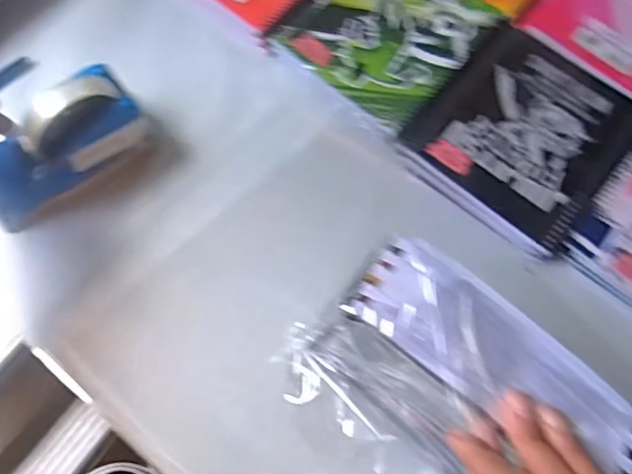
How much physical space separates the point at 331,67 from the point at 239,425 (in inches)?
13.54

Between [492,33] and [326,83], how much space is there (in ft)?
0.603

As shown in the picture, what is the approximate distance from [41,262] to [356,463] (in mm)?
318

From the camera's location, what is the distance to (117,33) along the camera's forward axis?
544 millimetres

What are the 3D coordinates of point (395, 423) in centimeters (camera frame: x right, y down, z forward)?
(6.0, 14.7, 47.9)

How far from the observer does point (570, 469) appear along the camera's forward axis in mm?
283

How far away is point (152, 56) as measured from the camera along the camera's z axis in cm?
54.0

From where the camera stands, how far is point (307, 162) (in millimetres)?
533

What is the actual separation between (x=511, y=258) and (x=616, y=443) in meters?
0.264

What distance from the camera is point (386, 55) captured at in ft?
1.867

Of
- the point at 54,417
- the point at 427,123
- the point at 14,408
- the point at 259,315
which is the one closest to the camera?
the point at 259,315

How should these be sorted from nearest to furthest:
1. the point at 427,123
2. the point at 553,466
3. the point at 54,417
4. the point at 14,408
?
1. the point at 553,466
2. the point at 427,123
3. the point at 54,417
4. the point at 14,408

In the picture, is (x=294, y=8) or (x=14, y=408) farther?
(x=14, y=408)

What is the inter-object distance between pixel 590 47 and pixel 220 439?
0.530 m

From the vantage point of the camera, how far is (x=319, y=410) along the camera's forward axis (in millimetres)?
477

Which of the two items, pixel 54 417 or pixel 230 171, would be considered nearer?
pixel 230 171

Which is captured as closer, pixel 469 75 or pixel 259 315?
pixel 259 315

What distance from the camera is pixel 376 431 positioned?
478 mm

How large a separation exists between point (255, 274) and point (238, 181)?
0.291 ft

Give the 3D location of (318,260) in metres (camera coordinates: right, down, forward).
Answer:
(0.000, 0.020, 0.513)

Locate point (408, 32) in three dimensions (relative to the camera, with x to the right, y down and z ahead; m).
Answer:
(0.093, -0.210, 0.579)

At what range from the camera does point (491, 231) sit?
543 mm

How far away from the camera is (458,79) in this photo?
0.567 m
